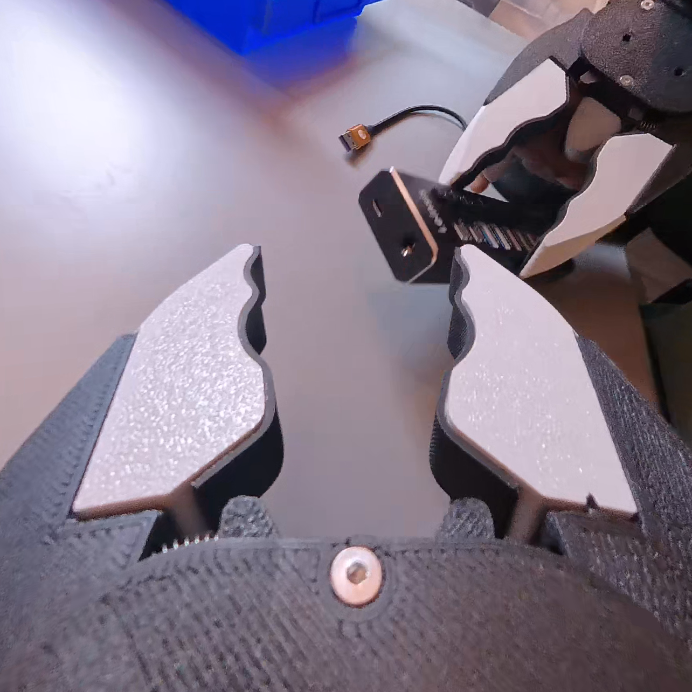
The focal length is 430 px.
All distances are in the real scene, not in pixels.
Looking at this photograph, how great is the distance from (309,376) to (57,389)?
9.4 cm

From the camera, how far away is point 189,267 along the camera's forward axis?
0.662ft

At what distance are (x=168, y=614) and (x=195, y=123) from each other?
26.4cm

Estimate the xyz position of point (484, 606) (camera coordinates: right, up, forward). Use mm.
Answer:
(15, -28, 52)

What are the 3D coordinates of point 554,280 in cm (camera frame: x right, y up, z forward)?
(15.0, 4.9, 30.2)

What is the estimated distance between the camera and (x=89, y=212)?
7.74 inches

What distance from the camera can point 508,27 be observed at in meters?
0.61

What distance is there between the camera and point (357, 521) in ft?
0.59

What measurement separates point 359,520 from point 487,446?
0.12 meters

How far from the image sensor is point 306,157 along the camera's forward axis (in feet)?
0.88

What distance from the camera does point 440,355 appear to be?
0.23 metres

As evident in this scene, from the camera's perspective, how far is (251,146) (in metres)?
0.26

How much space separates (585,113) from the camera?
0.22 metres

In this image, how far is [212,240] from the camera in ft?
0.70

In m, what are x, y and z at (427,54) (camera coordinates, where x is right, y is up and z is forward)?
(0.086, 0.311, 0.415)

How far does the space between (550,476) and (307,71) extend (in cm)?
35.2
